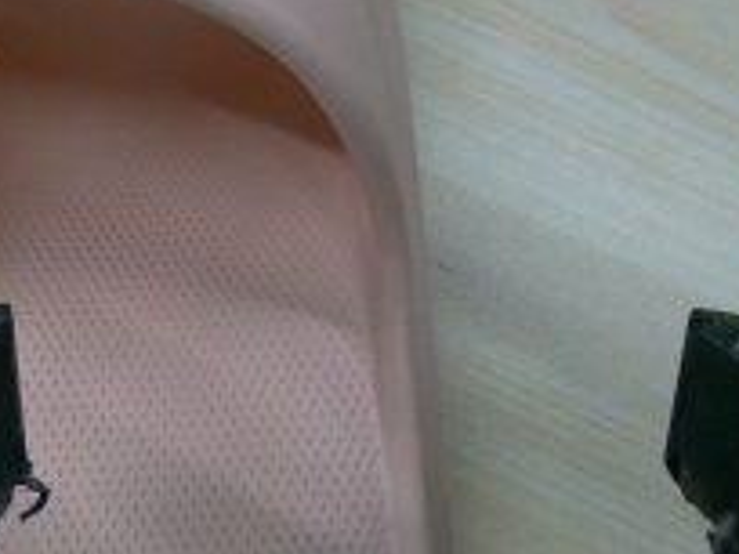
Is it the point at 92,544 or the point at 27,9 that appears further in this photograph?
the point at 27,9

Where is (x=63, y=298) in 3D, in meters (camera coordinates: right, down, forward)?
(-0.056, 0.004, 0.137)

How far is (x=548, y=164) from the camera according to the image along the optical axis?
17.4 cm

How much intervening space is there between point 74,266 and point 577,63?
11.7 centimetres

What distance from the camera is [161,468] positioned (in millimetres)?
130

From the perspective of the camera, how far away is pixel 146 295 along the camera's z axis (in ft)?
0.457

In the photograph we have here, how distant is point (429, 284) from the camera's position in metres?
0.159

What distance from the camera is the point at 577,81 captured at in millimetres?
180

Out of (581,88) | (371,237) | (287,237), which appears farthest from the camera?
(581,88)

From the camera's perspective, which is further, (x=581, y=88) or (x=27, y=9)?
(x=581, y=88)

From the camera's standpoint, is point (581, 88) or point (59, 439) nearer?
point (59, 439)

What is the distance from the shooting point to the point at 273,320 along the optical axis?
0.454 feet

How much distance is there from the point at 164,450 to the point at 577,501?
0.078 metres

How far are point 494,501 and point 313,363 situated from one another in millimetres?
46

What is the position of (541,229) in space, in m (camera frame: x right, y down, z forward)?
(0.035, -0.010, 0.169)

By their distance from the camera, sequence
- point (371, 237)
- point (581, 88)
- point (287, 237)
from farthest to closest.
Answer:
point (581, 88) > point (287, 237) > point (371, 237)

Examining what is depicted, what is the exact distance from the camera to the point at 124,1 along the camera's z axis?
149mm

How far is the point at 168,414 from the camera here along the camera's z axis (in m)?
0.133

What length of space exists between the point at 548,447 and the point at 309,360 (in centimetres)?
5.2

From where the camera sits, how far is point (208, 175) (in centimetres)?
14.7

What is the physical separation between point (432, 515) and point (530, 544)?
0.020 metres

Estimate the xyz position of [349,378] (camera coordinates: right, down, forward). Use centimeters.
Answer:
(-0.4, 1.7, 13.5)

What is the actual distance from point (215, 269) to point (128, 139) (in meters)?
0.033
